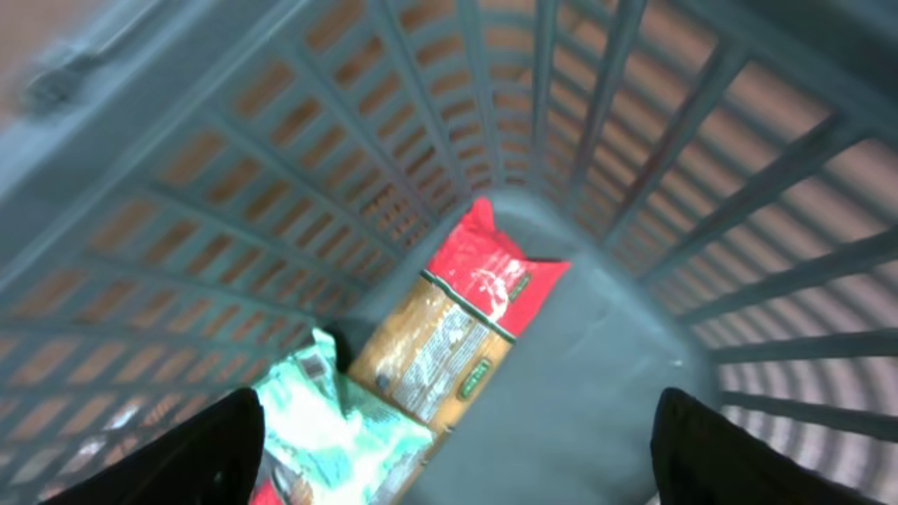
The TCP reaches the grey plastic basket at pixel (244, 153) after a tool-frame translation of 0.08 meters left, 0.03 meters up and 0.11 meters forward.
